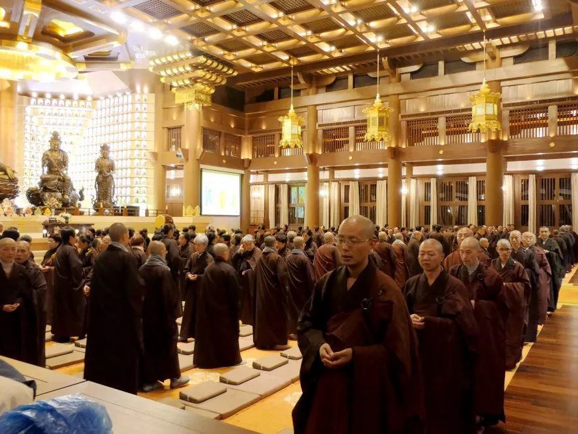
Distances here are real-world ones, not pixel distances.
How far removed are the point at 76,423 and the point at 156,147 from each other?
1780 centimetres

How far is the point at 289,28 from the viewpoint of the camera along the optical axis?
14132 mm

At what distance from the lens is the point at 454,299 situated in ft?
10.3

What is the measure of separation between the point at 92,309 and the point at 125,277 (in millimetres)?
418

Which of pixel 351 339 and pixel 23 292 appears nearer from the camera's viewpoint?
pixel 351 339

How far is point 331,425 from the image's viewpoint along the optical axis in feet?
7.41

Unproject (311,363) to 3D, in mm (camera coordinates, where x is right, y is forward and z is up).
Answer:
(109, 2323, -713)

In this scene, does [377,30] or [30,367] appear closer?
[30,367]

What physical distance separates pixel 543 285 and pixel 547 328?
4.05ft

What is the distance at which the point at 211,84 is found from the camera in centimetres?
1691

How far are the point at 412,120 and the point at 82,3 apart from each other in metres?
10.9

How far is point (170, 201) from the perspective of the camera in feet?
61.5

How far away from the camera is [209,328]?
540 cm

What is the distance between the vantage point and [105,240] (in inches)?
251

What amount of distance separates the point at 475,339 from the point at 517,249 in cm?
337

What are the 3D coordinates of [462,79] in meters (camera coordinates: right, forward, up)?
(5.72, 15.85, 4.52)

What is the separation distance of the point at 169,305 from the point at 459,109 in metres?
14.0

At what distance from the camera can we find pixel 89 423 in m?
1.07

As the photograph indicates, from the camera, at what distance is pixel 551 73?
1464 centimetres

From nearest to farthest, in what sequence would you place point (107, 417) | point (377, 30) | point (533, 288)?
point (107, 417) < point (533, 288) < point (377, 30)

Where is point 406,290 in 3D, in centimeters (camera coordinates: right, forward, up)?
(85, 346, -53)

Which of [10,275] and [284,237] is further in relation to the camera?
[284,237]

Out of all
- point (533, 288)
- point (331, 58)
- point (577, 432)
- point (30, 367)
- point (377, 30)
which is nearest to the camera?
point (30, 367)
